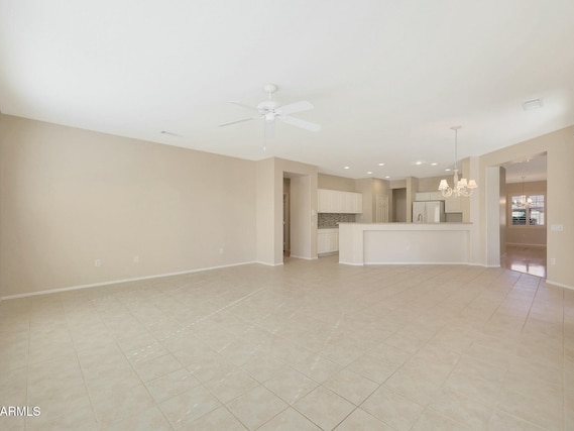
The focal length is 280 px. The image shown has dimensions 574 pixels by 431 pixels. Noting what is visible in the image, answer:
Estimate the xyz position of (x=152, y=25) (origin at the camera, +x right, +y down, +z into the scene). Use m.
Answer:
(-1.07, -1.51, 2.23)

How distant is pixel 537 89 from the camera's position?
325 centimetres

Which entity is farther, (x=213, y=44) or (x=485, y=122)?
(x=485, y=122)

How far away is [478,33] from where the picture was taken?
2.27 m

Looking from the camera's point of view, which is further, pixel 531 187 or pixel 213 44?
pixel 531 187

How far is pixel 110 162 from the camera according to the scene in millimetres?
5057

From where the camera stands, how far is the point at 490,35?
2291 mm

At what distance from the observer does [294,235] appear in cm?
823

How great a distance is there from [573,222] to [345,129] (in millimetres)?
4139

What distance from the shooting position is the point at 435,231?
698cm

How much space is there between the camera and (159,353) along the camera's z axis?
2515mm

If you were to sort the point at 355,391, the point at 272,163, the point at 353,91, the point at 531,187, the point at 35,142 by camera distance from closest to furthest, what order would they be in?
the point at 355,391 < the point at 353,91 < the point at 35,142 < the point at 272,163 < the point at 531,187

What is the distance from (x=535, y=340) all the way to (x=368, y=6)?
336 centimetres

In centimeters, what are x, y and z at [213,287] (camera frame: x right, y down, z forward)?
(-127, 123, 481)

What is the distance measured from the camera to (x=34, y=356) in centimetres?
249

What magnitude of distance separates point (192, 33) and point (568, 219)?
6283 mm

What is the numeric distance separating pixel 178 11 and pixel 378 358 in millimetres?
3181

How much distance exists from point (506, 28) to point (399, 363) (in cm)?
284

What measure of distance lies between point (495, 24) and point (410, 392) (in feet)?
9.33

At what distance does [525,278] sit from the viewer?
5405mm

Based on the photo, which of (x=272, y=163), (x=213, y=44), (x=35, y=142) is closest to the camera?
(x=213, y=44)

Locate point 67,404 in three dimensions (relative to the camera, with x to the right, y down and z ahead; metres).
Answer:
(-1.45, 1.24, 1.85)

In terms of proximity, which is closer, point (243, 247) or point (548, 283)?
point (548, 283)
